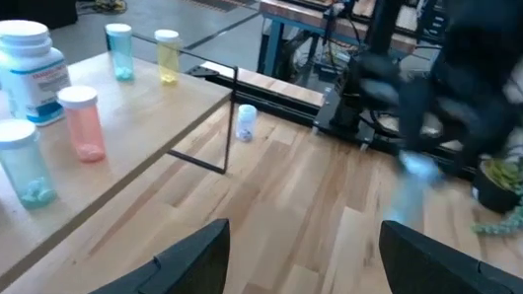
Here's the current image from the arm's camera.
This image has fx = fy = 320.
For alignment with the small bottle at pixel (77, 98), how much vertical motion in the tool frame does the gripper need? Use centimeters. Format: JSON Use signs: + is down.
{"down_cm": -3.1}

